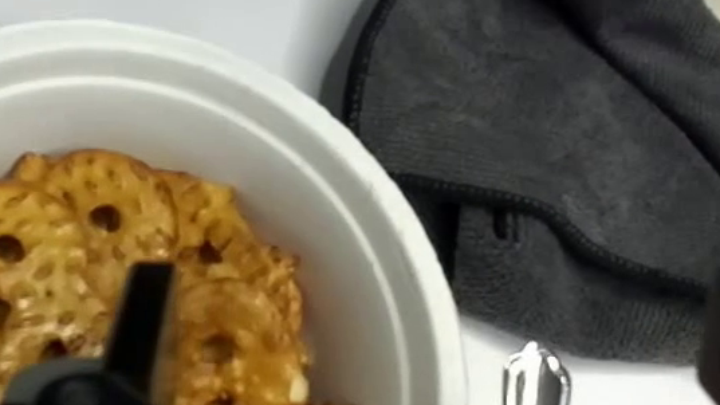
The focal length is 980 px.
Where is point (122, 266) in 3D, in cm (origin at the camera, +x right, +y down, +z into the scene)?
(-5.6, 1.5, 22.9)

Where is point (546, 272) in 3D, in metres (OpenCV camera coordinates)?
(0.054, 0.021, 0.297)

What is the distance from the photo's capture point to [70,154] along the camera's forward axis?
0.766 feet

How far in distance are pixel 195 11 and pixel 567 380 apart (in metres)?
0.17

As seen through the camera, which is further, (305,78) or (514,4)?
(514,4)

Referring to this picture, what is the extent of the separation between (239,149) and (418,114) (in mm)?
74

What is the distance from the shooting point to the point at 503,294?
298 millimetres

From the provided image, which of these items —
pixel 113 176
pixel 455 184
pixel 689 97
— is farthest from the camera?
pixel 689 97

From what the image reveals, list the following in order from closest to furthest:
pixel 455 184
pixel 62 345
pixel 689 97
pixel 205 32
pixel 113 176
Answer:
pixel 62 345 → pixel 113 176 → pixel 455 184 → pixel 205 32 → pixel 689 97

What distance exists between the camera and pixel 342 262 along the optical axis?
0.815 feet

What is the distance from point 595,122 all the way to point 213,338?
16.4 cm

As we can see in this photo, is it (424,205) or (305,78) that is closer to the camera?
(424,205)

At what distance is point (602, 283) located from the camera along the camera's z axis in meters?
0.31

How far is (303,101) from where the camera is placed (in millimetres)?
246

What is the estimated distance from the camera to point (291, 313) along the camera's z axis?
242 millimetres

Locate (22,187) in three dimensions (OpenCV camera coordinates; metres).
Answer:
(-0.079, -0.004, 0.223)

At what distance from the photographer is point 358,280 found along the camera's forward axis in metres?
0.25

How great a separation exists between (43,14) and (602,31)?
0.619 feet

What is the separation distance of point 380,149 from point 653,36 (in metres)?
0.11

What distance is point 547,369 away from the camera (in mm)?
322

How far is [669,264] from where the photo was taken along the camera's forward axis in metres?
0.32

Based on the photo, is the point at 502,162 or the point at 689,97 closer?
the point at 502,162

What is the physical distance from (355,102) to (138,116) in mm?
83
